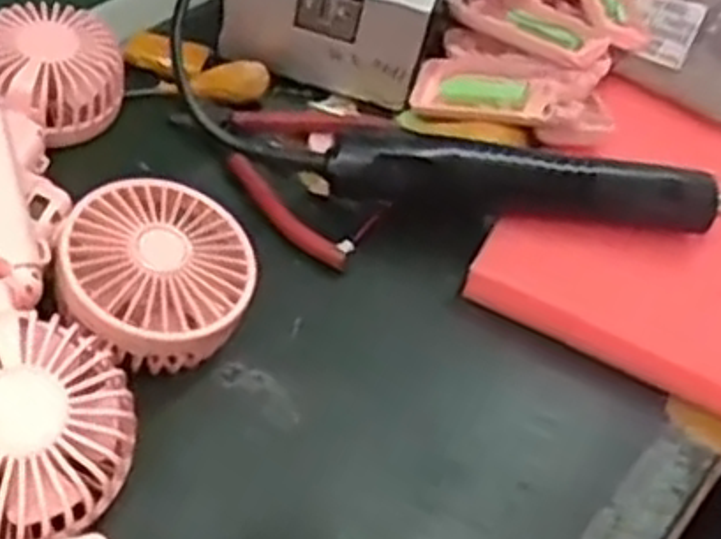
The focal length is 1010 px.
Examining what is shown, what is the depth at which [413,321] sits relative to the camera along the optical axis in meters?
0.498

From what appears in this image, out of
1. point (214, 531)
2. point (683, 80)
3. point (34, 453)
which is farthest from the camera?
point (683, 80)

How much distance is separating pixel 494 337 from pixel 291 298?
0.099 meters

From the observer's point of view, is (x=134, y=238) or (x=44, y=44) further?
(x=44, y=44)

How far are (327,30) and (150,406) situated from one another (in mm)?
248

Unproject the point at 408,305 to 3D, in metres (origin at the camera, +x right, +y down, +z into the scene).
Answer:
(0.022, 0.017, 0.508)

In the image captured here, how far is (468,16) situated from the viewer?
2.031ft

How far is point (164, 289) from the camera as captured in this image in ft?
1.435

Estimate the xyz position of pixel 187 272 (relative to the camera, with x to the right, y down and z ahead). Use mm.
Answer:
(-76, 1, 443)

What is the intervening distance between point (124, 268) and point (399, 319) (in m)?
0.136

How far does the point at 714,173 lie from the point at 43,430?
1.221 feet

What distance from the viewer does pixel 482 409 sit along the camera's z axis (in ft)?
1.566

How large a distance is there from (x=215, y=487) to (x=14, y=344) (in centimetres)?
10.6

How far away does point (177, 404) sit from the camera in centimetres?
45.4

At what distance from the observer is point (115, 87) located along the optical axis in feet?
1.784

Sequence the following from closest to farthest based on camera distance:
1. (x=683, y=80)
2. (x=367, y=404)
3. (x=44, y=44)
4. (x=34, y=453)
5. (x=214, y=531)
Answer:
(x=34, y=453), (x=214, y=531), (x=367, y=404), (x=44, y=44), (x=683, y=80)

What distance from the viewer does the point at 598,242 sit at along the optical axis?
1.805 ft

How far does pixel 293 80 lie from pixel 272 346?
20.8 cm

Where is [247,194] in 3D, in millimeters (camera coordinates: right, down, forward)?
(-60, -40, 536)

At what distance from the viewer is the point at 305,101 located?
2.000ft

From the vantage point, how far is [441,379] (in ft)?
1.582

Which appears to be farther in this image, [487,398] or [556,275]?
[556,275]

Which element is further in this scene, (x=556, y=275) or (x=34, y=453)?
(x=556, y=275)
